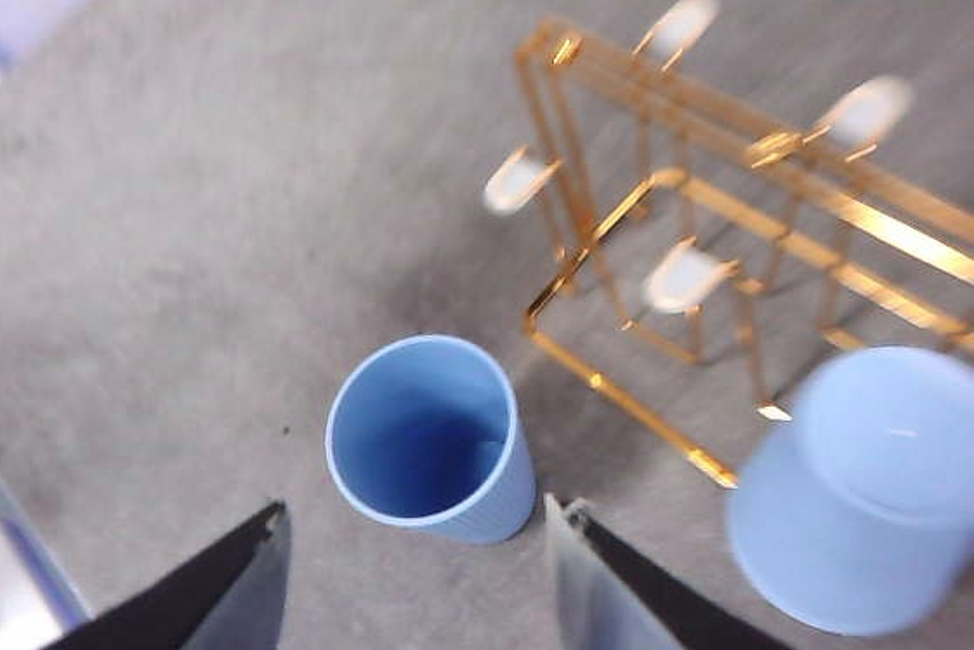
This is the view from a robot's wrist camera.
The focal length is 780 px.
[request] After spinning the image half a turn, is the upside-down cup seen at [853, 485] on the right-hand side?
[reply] No.
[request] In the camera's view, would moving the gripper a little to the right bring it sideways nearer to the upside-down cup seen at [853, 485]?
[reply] Yes.
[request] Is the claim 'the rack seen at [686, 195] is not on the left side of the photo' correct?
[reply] Yes.
